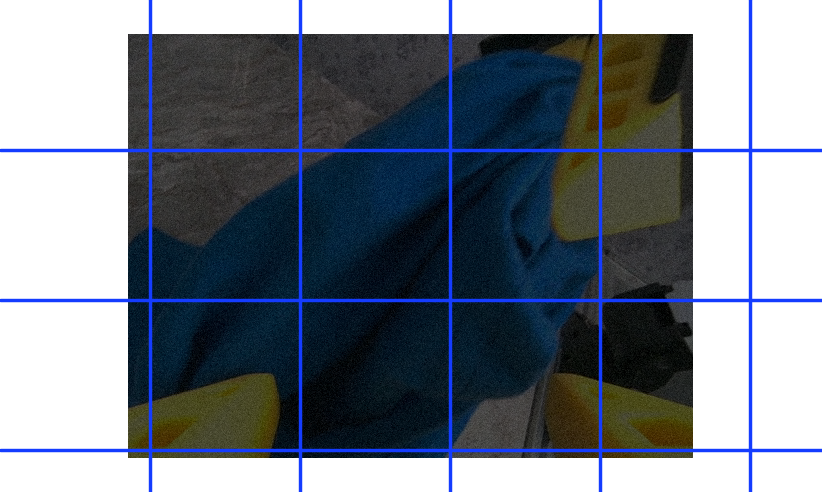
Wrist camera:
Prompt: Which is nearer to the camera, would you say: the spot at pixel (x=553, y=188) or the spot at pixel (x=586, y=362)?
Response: spot at pixel (x=553, y=188)

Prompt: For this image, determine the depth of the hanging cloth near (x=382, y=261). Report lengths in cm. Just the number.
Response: 9.4

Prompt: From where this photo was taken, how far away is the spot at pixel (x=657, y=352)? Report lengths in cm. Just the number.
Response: 35.6

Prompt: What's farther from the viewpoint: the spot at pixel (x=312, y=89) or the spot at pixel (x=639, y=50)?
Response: spot at pixel (x=312, y=89)

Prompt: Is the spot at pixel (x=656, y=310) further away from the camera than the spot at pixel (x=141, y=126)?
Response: no

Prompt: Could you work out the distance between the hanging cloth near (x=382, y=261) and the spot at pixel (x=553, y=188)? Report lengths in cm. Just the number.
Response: 4.6

